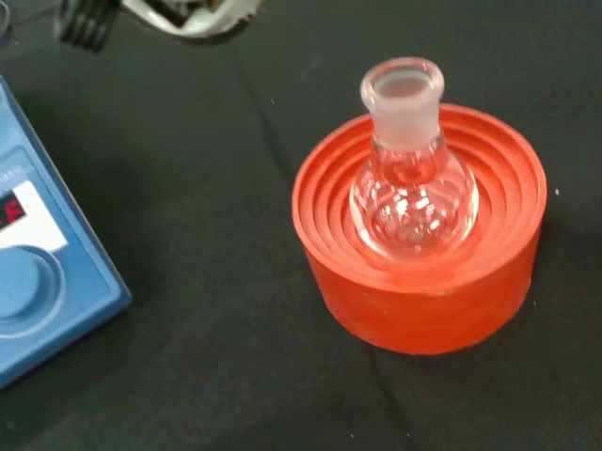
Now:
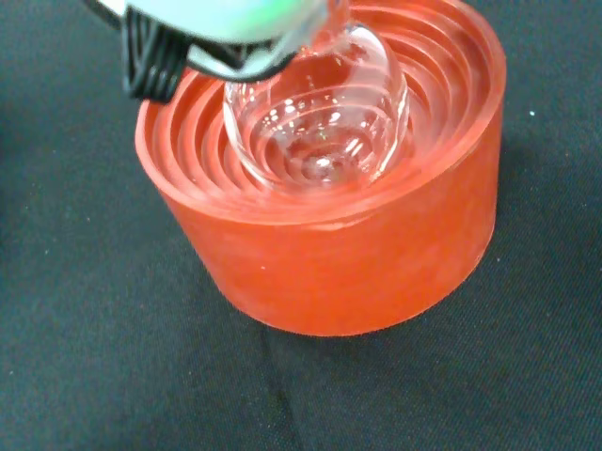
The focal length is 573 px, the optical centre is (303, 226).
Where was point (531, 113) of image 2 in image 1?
[556, 191]
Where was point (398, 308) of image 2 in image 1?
[467, 337]
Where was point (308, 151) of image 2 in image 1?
[409, 232]
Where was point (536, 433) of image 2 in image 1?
[560, 421]
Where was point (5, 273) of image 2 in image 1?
[169, 299]
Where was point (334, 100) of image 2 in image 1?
[429, 199]
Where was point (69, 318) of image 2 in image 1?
[225, 334]
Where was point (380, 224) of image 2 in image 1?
[467, 291]
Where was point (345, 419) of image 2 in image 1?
[434, 410]
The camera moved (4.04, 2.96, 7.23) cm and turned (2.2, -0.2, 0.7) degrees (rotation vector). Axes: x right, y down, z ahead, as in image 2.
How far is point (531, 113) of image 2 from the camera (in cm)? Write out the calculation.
In image 1: (556, 191)
Lens distortion: small
Corrected for the turn = (556, 191) rotated by (-2.2, 0.2, -0.7) degrees = (558, 210)
Shift in y = 210 − 113 = 97 px
Pixels from centre = 210 − 226 = -16 px
Depth = (focal length × move down − pixels from centre × move ahead) / shift = (573 × 2.96 − (-16) × 7.23) / 97 = (1696.08 − (-115.68)) / 97 = 1811.76 / 97 = 18.7 cm
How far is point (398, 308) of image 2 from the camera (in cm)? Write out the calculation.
In image 1: (467, 337)
Lens distortion: small
Corrected for the turn = (467, 337) rotated by (-2.2, 0.2, -0.7) degrees = (472, 358)
Shift in x = 472 − 398 = 74 px
Pixels from centre = 472 − 303 = 169 px
Depth = (focal length × move right − pixels from centre × move ahead) / shift = (573 × 4.04 − 169 × 7.23) / 74 = (2314.92 − 1221.87) / 74 = 1093.05 / 74 = 14.8 cm
